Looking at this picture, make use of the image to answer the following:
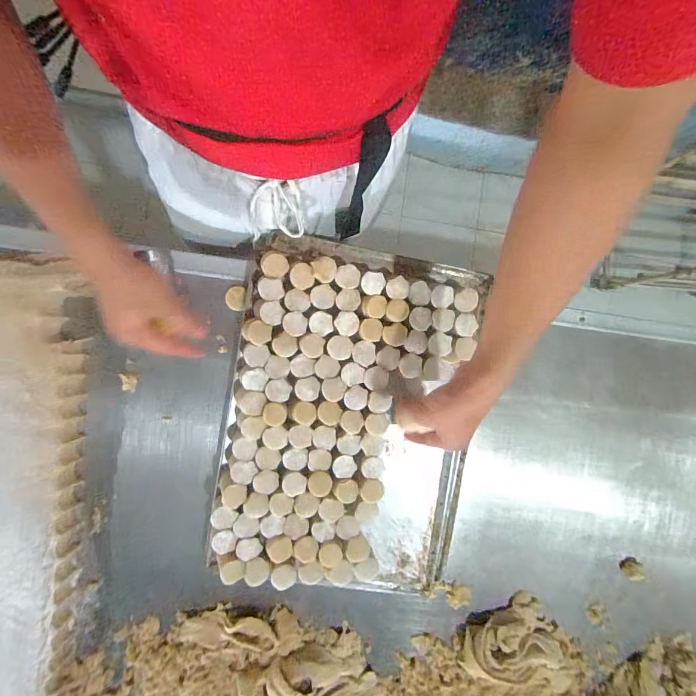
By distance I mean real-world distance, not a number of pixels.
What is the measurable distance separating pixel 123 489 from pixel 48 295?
0.913 ft

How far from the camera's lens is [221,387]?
52.2 cm

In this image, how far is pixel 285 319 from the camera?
0.468 m

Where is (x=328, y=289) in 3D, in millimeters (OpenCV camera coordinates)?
(-26, -78, 476)

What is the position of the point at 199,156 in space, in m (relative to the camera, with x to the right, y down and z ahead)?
(-0.161, -0.208, 0.389)

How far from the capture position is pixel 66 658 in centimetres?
48.1

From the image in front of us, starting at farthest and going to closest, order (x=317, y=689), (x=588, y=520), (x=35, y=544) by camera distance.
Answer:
(x=588, y=520) → (x=317, y=689) → (x=35, y=544)

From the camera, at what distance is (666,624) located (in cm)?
58.0

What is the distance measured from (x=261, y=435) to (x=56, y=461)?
265mm

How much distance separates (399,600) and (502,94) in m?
1.310

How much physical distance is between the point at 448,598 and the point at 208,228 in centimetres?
67.3

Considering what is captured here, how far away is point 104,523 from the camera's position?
50.0 centimetres

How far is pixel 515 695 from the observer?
0.521 metres

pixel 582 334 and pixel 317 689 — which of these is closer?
pixel 317 689

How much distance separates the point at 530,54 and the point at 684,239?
3.384ft

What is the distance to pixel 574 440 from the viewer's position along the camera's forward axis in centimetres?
57.0

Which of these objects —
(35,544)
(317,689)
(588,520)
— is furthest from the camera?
(588,520)

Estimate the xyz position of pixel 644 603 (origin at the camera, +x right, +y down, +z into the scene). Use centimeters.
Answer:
(48.2, 41.6, 58.2)

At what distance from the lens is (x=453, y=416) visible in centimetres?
37.2

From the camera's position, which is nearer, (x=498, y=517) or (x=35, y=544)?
(x=35, y=544)

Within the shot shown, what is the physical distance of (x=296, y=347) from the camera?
0.474 meters

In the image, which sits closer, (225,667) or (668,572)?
(225,667)

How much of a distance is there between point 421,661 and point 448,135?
53.23 inches
